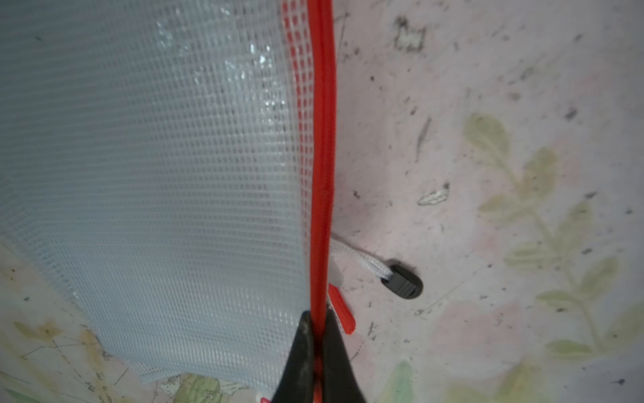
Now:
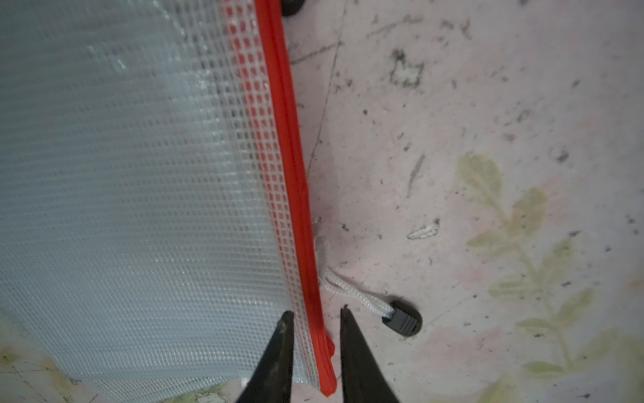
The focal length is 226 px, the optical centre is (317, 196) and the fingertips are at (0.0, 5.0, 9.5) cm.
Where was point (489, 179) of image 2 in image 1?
[497, 140]
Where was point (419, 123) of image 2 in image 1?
[424, 87]
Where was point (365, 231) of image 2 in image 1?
[376, 198]
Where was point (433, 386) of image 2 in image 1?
[452, 367]
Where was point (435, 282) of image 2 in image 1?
[447, 250]
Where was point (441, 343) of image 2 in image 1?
[458, 318]
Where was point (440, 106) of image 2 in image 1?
[444, 69]
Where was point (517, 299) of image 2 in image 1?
[535, 268]
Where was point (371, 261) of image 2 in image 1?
[383, 229]
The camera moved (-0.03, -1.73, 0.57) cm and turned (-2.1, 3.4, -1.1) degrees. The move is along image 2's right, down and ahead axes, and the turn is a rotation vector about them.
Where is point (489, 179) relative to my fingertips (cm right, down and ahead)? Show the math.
Match in image 1: (497, 140)
Lens distortion: small
Corrected for the turn = (497, 140) rotated by (2.1, -3.4, 1.1) degrees = (479, 137)
Disparity in y = 137 - 179 = -42 px
Pixels from centre = 137 - 196 = -59 px
Depth = (focal length · move down - pixels from centre · move ahead) / disparity = (226 · (-1.73) - (-59) · 0.57) / (-42) = (-390.98 - (-33.63)) / (-42) = -357.35 / (-42) = 8.5 cm
Right of the camera = (x - centre x) · depth / focal length = (489 - 317) · 8.5 / 226 = 6.5 cm
Down from the camera = (y - centre y) · depth / focal length = (179 - 196) · 8.5 / 226 = -0.6 cm
From the fingertips = (right, down, depth) - fingertips = (6.5, -0.6, 8.5) - (0.0, 5.0, 9.5) = (6.5, -5.6, -1.0) cm
Would closing now pinch that exact spot? no
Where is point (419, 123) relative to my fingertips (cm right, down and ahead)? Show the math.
Match in image 1: (424, 87)
Lens distortion: small
Corrected for the turn = (424, 87) rotated by (2.1, -3.4, 1.1) degrees = (412, 82)
Disparity in y = 82 - 123 = -41 px
Pixels from centre = 82 - 196 = -114 px
Depth = (focal length · move down - pixels from centre · move ahead) / disparity = (226 · (-1.73) - (-114) · 0.57) / (-41) = (-390.98 - (-64.98)) / (-41) = -326 / (-41) = 8.0 cm
Right of the camera ≈ 3.6 cm
Down from the camera ≈ -2.4 cm
From the fingertips = (right, down, depth) - fingertips = (3.6, -2.4, 8.0) - (0.0, 5.0, 9.5) = (3.6, -7.4, -1.5) cm
Would closing now pinch that exact spot? no
